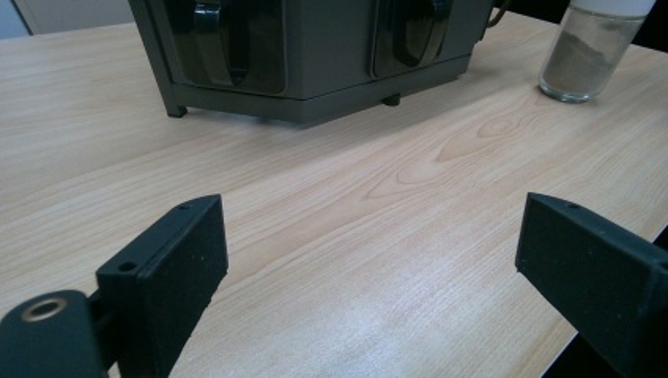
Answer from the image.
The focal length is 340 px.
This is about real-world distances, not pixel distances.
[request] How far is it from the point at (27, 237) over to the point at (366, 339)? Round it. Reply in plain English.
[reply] Roughly 15 cm in a straight line.
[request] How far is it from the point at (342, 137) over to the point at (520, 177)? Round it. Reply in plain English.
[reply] Roughly 11 cm in a straight line.
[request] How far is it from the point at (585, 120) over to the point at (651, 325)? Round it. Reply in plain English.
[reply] Roughly 25 cm in a straight line.
